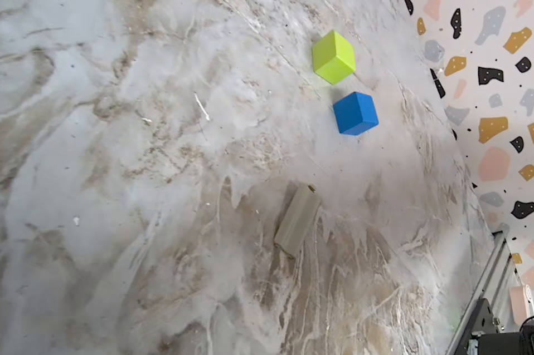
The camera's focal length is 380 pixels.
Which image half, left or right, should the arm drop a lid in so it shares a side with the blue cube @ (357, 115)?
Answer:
right
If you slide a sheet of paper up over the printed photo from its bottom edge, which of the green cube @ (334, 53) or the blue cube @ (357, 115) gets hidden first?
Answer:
the blue cube
